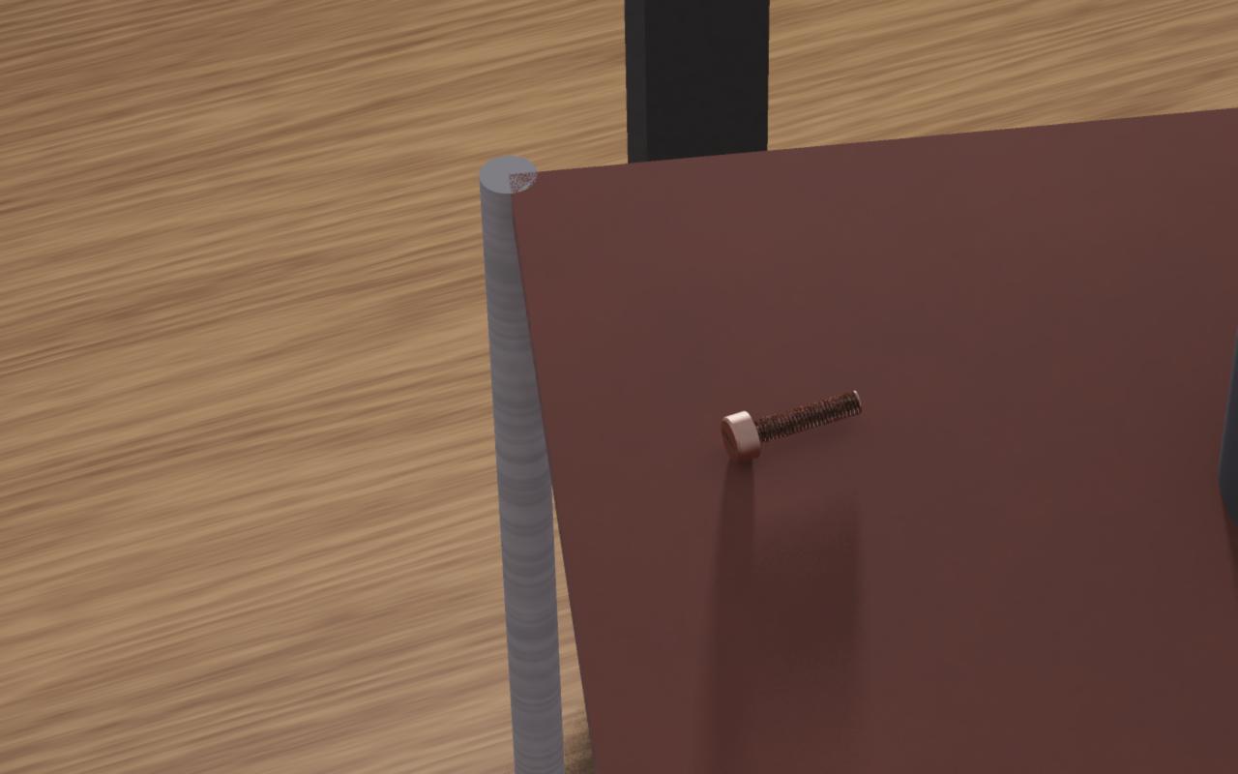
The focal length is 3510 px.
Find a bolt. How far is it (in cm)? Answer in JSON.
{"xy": [782, 424], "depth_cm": 68.9}
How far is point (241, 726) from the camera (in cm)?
247.4
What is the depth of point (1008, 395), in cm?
70.3
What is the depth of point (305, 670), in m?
2.511
